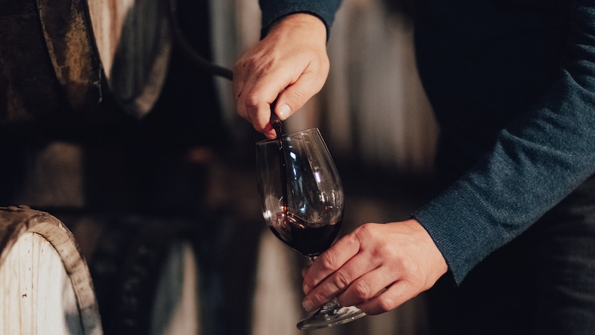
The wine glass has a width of 8.3cm.
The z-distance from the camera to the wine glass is 84.7cm.
